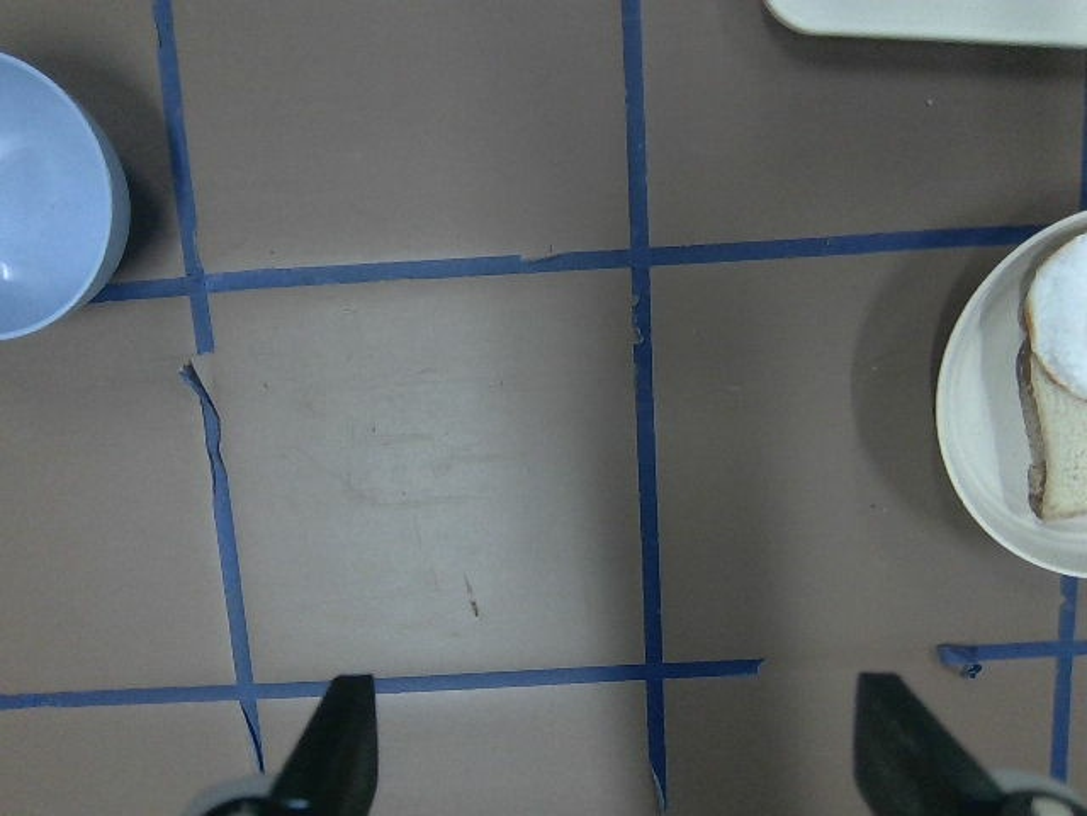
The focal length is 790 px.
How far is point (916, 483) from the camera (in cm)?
44.4
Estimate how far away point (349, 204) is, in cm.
41.9
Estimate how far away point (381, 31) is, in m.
0.406
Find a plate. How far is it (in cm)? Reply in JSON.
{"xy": [979, 415], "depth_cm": 43.0}
